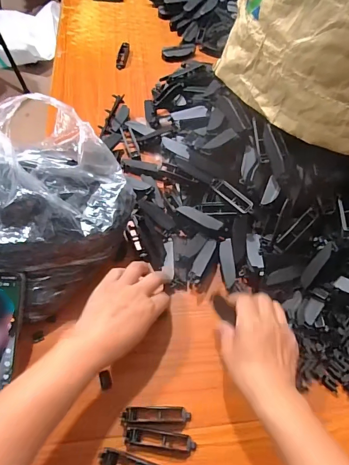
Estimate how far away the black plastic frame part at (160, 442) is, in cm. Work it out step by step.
Opposite edges: (124, 435), (196, 444)
Real size ≈ 7.9 cm
Size in pixels = √((196 - 124)² + (444 - 435)²) = 73 px
Focal length ≈ 350 px
Depth = focal length · real size / size in pixels = 350 · 7.9 / 73 = 37.9 cm
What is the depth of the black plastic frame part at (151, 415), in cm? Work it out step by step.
Opposite edges: (121, 416), (191, 415)
Real size ≈ 7.8 cm
Size in pixels = √((191 - 121)² + (416 - 415)²) = 70 px
Depth = focal length · real size / size in pixels = 350 · 7.8 / 70 = 39.0 cm
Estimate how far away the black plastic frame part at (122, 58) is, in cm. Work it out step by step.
Opposite edges: (126, 42), (119, 70)
Real size ≈ 6.1 cm
Size in pixels = √((126 - 119)² + (70 - 42)²) = 29 px
Depth = focal length · real size / size in pixels = 350 · 6.1 / 29 = 73.6 cm
